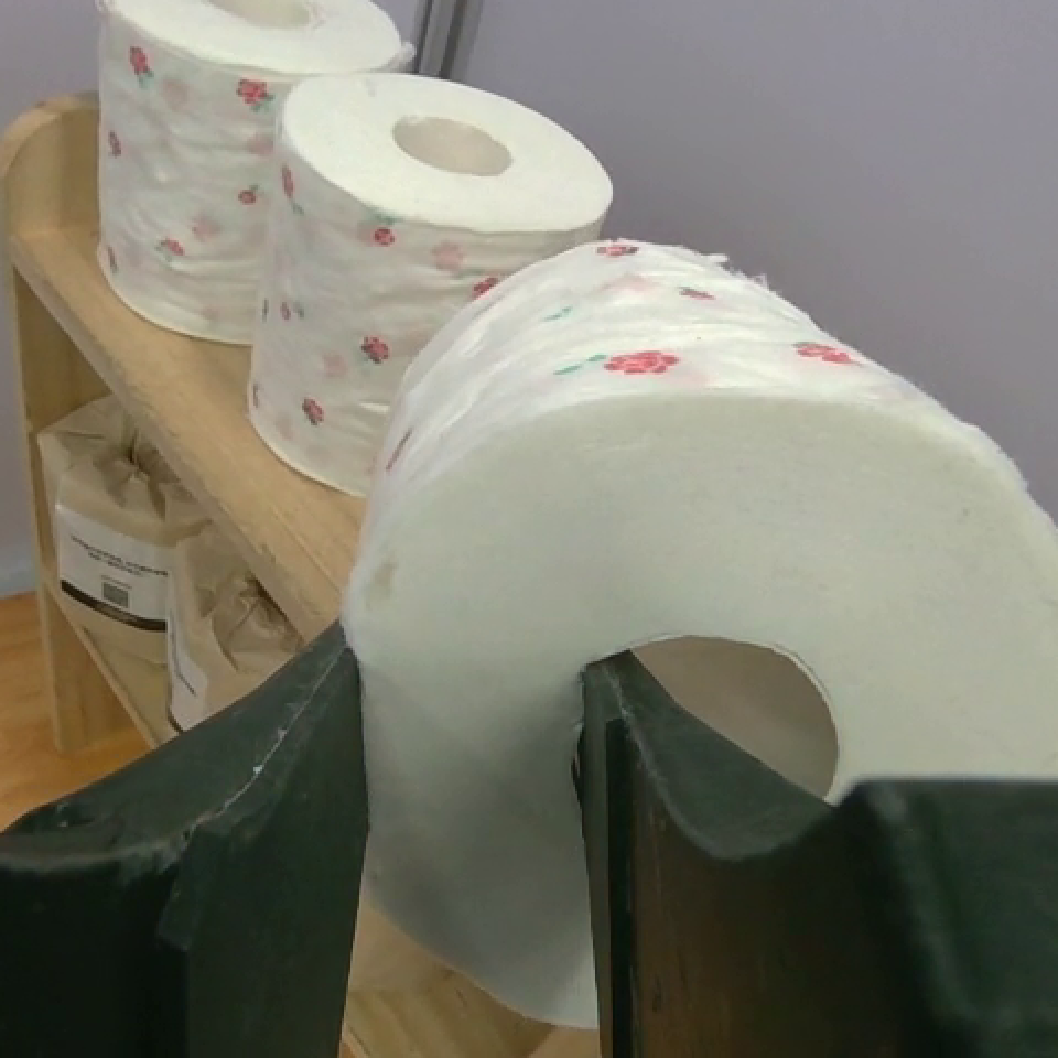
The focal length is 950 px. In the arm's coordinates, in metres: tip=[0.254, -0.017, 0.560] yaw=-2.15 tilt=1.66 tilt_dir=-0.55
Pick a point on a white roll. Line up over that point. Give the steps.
White roll: at (444, 188)
Spot straight below the gripper: (477, 638)
Error right in the image ≈ -0.014 m
Error up in the image ≈ 0.180 m
Image right, in the arm's axes = (cos(yaw), sin(yaw)) = (cos(-2.15), sin(-2.15)) = (-0.547, -0.837)
Image up, in the arm's axes = (-sin(yaw), cos(yaw)) = (0.837, -0.547)
Move = error right × image right + error up × image up = -0.014 × (-0.547, -0.837) + 0.180 × (0.837, -0.547) = (0.158, -0.087) m
Target = tip + move = (0.254, -0.017) + (0.158, -0.087) = (0.412, -0.104) m
Distance to move = √(0.158² + (-0.087)²) = 0.180 m
Lined up to begin with (within 0.02 m)? 0.180 ≥ 0.02, so no
